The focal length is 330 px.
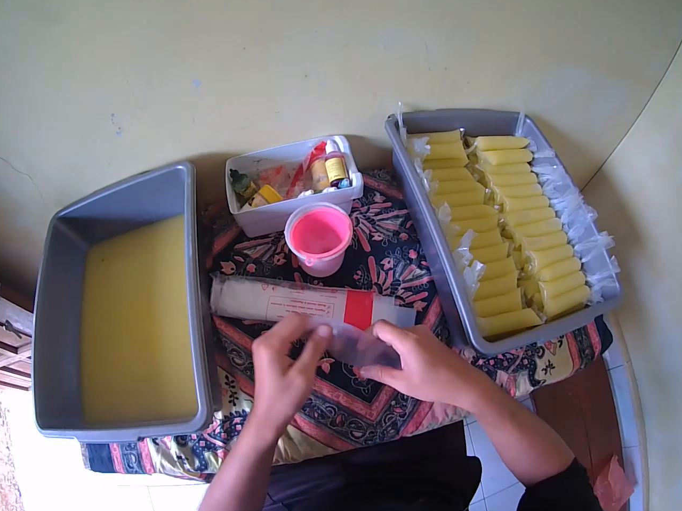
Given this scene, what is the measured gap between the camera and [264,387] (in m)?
0.300

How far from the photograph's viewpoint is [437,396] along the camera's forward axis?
0.993ft

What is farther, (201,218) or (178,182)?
(201,218)

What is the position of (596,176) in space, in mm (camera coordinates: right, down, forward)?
(833, -286, 803)

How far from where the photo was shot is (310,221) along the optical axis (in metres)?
0.450

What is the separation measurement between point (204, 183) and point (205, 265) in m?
0.153

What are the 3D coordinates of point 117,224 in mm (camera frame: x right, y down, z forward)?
(-375, -64, 459)

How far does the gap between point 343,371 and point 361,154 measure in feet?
1.212

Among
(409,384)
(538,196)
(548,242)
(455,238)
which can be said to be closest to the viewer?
(409,384)

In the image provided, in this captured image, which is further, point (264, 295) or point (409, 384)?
point (264, 295)

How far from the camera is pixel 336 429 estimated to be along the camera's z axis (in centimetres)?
39.4

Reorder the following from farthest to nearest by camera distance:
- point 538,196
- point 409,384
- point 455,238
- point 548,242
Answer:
point 538,196 > point 548,242 > point 455,238 > point 409,384

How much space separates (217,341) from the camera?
0.439 metres

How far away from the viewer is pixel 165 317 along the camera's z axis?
1.479 ft

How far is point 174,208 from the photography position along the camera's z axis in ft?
1.567

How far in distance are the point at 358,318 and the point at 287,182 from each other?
270 mm

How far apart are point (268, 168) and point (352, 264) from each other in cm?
21.3

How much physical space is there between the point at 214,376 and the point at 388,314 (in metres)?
0.267

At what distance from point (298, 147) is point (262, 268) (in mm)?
202

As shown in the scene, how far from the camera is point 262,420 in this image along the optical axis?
29.7 cm

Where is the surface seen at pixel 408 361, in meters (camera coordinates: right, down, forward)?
(0.071, 0.107, 0.319)

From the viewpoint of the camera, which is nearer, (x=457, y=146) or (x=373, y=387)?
(x=373, y=387)

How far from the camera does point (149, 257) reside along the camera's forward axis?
0.484 meters
